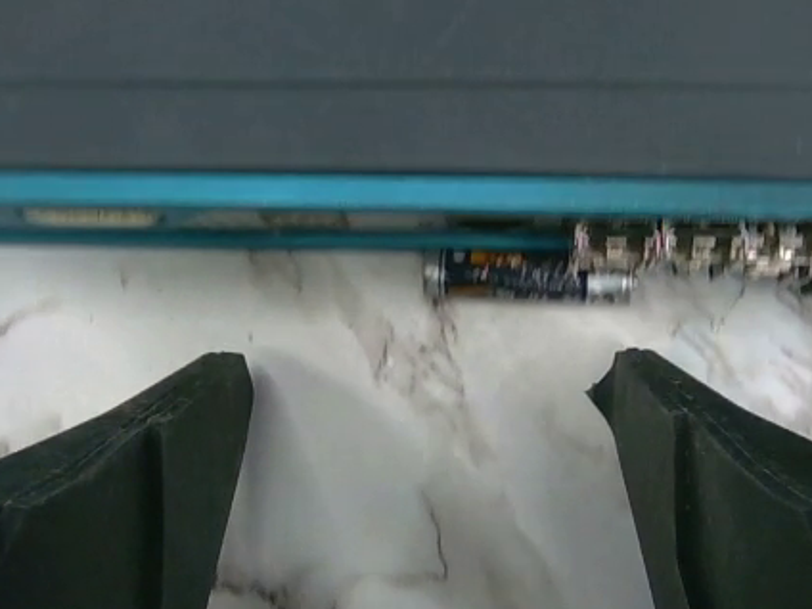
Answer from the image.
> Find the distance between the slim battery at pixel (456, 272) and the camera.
I'd estimate 15.4 cm.
